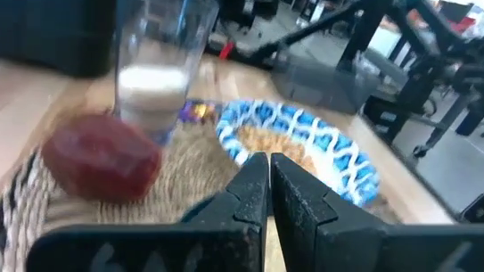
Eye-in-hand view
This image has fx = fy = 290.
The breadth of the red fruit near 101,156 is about 2.9 inches.
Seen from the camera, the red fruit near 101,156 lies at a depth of 7.5 inches.
